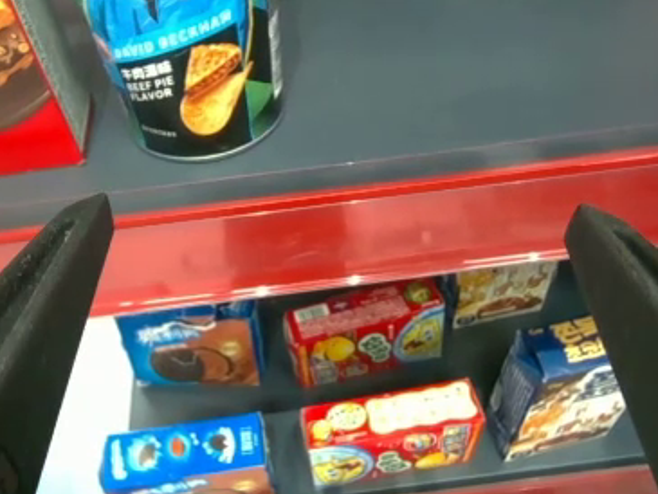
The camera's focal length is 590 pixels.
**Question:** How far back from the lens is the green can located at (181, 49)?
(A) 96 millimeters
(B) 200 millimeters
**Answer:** B

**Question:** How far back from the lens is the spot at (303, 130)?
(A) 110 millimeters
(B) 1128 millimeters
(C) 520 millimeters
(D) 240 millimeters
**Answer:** D

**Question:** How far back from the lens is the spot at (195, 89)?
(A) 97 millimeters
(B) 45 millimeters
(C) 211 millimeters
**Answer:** C

